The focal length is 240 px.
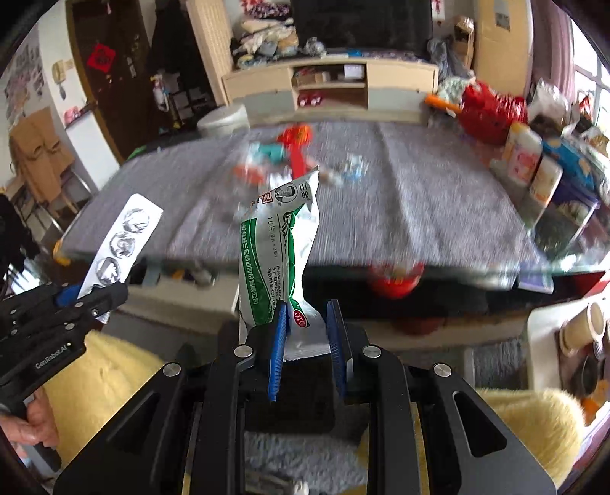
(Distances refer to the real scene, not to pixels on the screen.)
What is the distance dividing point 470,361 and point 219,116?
167.2cm

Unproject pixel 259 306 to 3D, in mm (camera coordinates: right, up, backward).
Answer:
(-26, -32, -130)

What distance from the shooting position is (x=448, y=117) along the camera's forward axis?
110.5 centimetres

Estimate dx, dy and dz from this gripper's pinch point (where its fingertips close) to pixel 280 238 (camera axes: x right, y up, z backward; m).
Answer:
(-0.015, 0.044, -0.007)

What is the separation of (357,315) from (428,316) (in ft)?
0.426

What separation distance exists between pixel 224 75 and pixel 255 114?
408 mm

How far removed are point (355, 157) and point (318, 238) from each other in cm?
19.6

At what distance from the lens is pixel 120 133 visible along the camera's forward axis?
4.819 feet

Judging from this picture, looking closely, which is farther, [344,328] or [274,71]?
[274,71]

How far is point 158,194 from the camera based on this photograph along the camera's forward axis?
397 mm

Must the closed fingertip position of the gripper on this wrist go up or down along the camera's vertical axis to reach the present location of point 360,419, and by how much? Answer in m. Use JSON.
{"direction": "down", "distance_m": 0.348}

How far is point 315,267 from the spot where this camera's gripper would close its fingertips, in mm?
116

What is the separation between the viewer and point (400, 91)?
1183mm

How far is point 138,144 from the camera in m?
1.772

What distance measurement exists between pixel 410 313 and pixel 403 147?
0.986ft

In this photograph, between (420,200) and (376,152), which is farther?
(376,152)

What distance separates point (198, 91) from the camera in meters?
1.600

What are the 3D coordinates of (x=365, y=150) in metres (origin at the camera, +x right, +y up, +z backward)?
(0.108, 0.181, -0.385)

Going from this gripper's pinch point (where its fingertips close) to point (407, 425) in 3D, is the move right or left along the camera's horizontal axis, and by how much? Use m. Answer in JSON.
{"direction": "right", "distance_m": 0.025}

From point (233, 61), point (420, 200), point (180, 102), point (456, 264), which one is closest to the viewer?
point (456, 264)

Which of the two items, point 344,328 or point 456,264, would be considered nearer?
point 344,328

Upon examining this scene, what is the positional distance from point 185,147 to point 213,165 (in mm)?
211

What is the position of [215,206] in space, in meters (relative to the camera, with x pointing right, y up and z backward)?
(-0.136, 0.068, -0.334)

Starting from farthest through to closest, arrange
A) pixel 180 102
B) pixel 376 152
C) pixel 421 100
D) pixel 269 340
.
pixel 180 102 > pixel 421 100 > pixel 376 152 > pixel 269 340

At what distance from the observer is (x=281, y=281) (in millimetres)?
130

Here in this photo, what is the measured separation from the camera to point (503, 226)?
237 millimetres

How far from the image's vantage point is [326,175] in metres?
0.341
